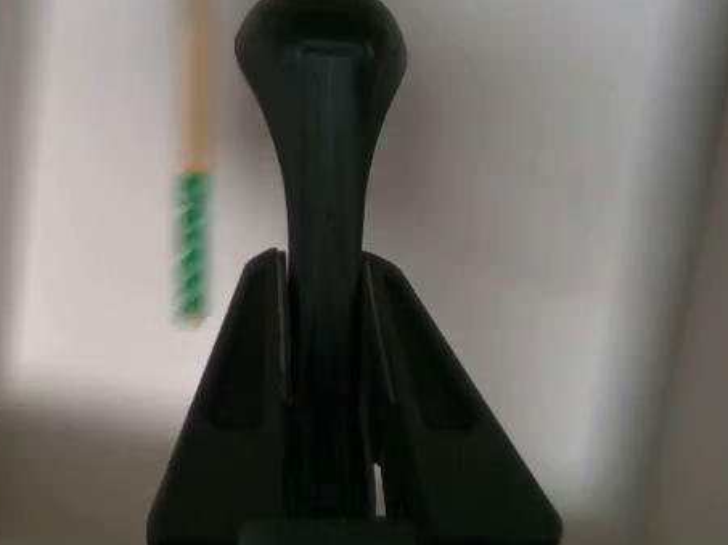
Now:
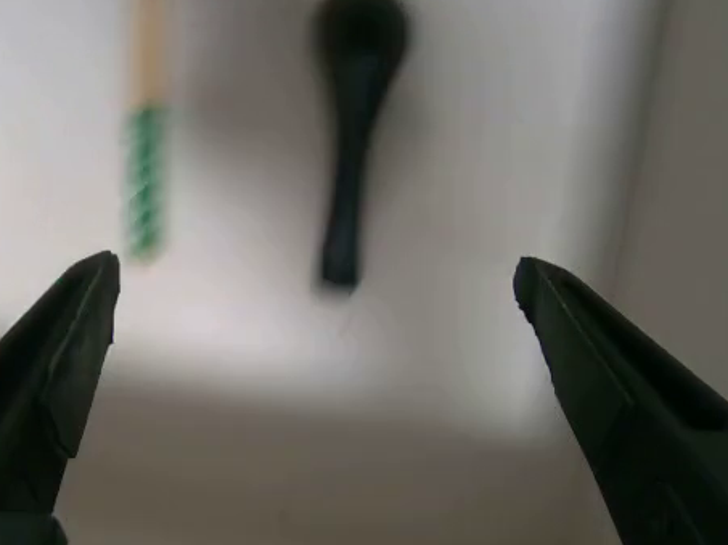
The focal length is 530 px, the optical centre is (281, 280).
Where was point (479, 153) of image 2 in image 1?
[528, 220]
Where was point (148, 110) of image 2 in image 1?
[196, 173]
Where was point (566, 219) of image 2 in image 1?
[620, 288]
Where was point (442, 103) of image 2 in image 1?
[490, 170]
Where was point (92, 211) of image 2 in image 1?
[140, 273]
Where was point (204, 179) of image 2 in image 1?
[250, 243]
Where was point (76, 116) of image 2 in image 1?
[126, 181]
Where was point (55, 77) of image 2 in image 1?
[107, 145]
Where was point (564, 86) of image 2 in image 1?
[618, 153]
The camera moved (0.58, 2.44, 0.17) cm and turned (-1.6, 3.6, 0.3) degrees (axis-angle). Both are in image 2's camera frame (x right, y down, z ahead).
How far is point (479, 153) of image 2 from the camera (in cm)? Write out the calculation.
Match in image 1: (528, 220)
Lens distortion: small
Without the rotation = (528, 220) rotated by (1.6, -3.6, -0.3) degrees = (489, 206)
Disparity in y = 206 - 153 = 53 px
Pixels from centre = 206 - 280 = -74 px
Depth = (focal length × move down - pixels from centre × move ahead) / disparity = (530 × 2.44 - (-74) × 0.17) / 53 = (1293.2 - (-12.58)) / 53 = 1305.78 / 53 = 24.6 cm
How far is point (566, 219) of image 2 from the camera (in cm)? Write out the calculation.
Match in image 1: (620, 288)
Lens distortion: small
Without the rotation = (620, 288) rotated by (1.6, -3.6, -0.3) degrees = (575, 272)
Disparity in y = 272 - 219 = 53 px
Pixels from centre = 272 - 280 = -8 px
Depth = (focal length × move down - pixels from centre × move ahead) / disparity = (530 × 2.44 - (-8) × 0.17) / 53 = (1293.2 - (-1.36)) / 53 = 1294.56 / 53 = 24.4 cm
